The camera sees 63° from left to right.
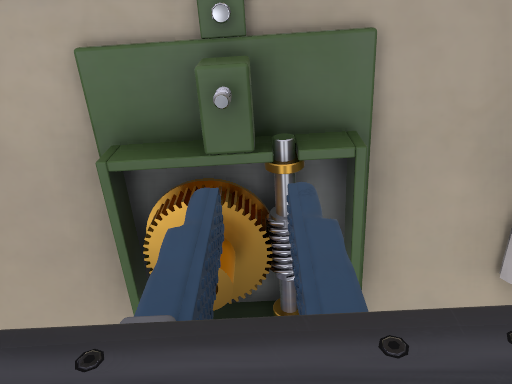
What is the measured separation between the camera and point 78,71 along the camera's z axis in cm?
22.4

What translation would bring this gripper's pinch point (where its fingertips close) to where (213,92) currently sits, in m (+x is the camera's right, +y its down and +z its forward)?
(-0.020, -0.054, 0.037)

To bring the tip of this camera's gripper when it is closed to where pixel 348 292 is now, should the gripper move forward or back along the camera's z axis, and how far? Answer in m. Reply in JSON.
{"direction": "back", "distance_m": 0.065}

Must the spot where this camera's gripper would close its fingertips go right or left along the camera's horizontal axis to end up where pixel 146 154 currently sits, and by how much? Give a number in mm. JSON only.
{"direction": "left", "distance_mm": 58}

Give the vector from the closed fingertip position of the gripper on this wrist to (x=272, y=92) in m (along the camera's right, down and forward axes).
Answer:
(0.009, -0.061, 0.064)

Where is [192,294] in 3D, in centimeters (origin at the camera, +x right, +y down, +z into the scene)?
(-1.6, 2.6, 10.3)

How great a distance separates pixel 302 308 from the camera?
0.322ft

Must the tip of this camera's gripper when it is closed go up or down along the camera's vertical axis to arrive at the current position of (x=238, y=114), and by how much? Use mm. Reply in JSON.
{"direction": "up", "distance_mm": 44}

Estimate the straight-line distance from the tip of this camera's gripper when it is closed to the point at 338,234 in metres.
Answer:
0.048

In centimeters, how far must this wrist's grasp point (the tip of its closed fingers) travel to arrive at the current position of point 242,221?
6.8

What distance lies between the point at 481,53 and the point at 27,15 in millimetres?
243

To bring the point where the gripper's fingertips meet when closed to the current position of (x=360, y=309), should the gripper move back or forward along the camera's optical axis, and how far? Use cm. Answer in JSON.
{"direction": "back", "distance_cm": 7.0}

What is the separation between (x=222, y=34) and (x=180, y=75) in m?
0.031

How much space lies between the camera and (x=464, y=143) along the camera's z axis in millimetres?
249

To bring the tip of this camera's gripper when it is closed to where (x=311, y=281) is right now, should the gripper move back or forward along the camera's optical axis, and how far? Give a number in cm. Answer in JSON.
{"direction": "back", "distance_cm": 5.9}

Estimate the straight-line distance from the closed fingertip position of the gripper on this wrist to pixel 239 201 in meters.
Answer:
0.075

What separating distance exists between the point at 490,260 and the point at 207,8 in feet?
0.803

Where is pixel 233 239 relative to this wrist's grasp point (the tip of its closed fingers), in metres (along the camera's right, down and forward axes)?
(-0.012, 0.021, 0.072)

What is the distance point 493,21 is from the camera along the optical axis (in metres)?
0.219

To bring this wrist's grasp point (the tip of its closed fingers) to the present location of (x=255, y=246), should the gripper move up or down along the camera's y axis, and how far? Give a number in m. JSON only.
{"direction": "down", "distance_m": 0.025}
